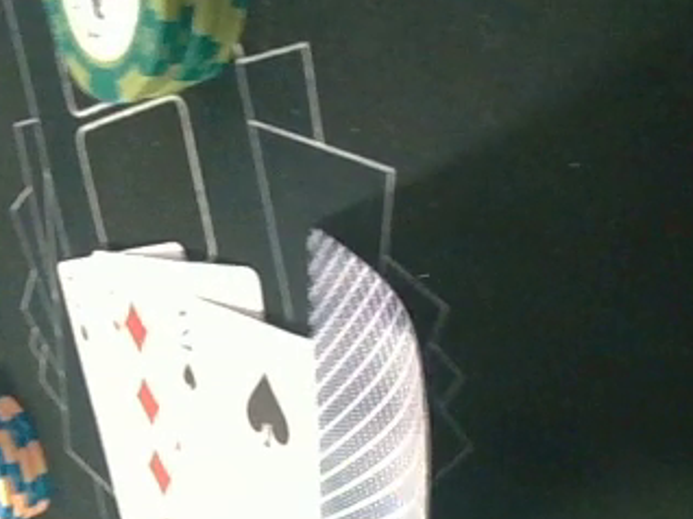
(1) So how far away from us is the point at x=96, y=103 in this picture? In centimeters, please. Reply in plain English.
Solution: The distance between the camera and the point at x=96, y=103 comes out to 18.8 cm.
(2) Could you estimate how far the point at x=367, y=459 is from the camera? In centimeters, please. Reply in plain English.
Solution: Along the camera's viewing axis, the point at x=367, y=459 is 13.8 cm out.
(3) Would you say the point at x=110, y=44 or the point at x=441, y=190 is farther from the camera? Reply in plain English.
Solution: Of the point at x=110, y=44 and the point at x=441, y=190, the more remote from the camera is the point at x=110, y=44.
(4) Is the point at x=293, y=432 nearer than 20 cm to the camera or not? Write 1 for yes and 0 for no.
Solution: 1
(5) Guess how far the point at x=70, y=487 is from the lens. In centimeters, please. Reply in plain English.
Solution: From the viewpoint of this photo, the point at x=70, y=487 is 25.0 cm away.
